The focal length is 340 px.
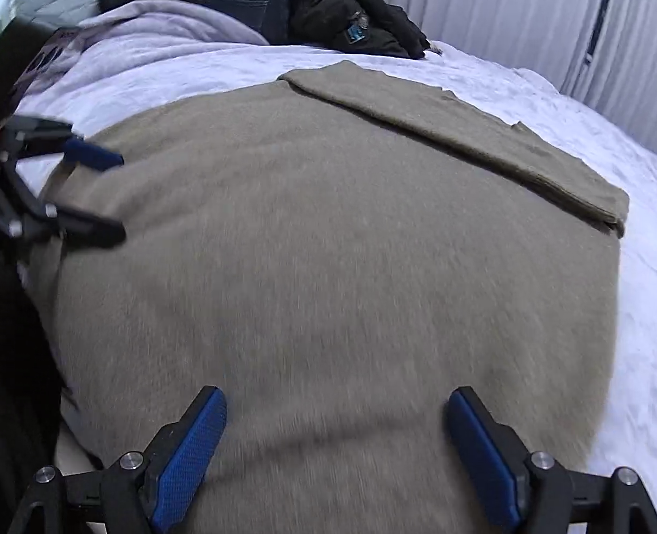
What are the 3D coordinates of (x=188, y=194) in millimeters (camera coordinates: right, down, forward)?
(-78, -42, 173)

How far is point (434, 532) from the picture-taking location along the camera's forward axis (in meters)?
0.068

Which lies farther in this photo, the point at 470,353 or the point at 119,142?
the point at 119,142

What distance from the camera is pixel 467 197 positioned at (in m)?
0.194

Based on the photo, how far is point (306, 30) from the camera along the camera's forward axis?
662mm

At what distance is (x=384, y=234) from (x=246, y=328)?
0.078 metres

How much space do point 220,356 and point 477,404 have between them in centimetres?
8.5

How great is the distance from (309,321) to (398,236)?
64mm

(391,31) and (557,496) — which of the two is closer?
(557,496)

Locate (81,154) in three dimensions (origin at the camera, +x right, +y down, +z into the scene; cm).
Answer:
(-18.5, -9.1, 19.1)

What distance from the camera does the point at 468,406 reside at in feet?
0.286

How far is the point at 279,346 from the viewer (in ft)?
0.361

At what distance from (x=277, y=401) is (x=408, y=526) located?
56 millimetres

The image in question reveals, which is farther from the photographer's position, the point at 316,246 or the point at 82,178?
the point at 82,178

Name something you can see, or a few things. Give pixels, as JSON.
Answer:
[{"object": "lilac blanket", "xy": [155, 27]}]

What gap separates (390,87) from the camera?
1.297 feet

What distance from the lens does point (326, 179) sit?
0.190 meters

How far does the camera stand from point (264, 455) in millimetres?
86
